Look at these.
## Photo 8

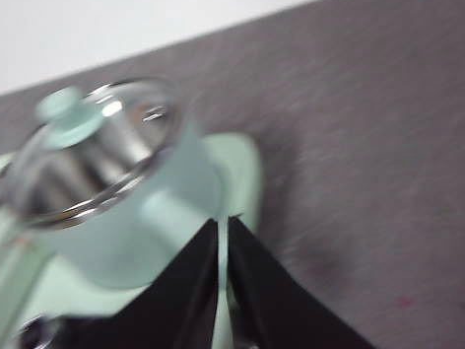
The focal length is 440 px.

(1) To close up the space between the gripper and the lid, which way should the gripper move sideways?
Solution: left
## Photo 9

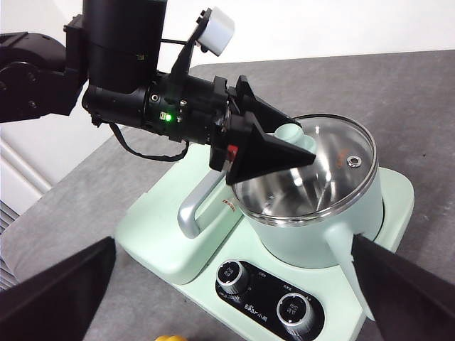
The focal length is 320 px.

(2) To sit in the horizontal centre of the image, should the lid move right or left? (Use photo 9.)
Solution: left
